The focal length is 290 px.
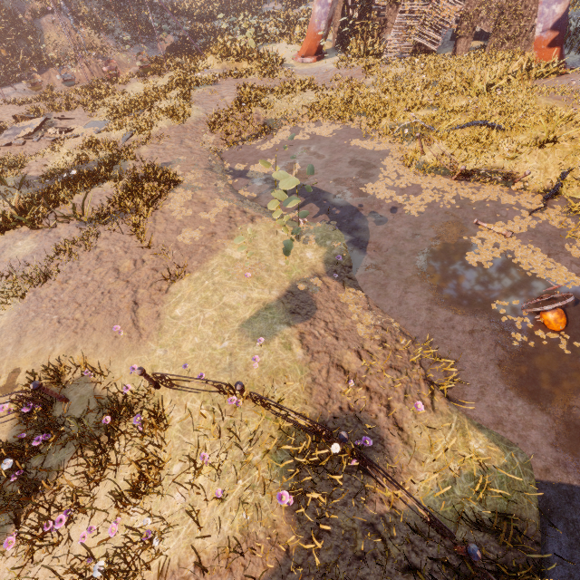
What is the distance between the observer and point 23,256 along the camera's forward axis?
941 cm

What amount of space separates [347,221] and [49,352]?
9.33 m

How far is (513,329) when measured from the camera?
7.08 metres

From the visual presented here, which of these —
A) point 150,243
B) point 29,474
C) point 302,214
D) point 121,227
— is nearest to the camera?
point 29,474

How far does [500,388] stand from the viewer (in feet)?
20.4

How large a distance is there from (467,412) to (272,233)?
23.3 feet

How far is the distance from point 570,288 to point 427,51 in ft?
69.0

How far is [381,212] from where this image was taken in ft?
34.0

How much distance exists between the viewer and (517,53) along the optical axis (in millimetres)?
18125

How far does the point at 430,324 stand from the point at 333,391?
3.10 m

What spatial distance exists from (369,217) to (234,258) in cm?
500

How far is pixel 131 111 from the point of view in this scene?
17453 mm

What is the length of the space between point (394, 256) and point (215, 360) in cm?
604

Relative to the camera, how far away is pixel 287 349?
6707 mm

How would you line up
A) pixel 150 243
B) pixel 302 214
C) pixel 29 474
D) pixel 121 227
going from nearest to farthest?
pixel 29 474
pixel 302 214
pixel 150 243
pixel 121 227

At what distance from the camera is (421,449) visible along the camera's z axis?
5352mm

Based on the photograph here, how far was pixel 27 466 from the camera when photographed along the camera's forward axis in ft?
18.0

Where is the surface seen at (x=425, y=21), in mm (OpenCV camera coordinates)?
(8694, -17243, 18609)

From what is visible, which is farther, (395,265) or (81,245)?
(81,245)

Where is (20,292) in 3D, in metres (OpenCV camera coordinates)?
(-7.84, 0.07, 8.43)

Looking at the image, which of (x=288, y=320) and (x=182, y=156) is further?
(x=182, y=156)

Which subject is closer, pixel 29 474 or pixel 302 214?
pixel 29 474

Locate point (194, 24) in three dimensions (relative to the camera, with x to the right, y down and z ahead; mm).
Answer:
(-10828, -30021, 32844)
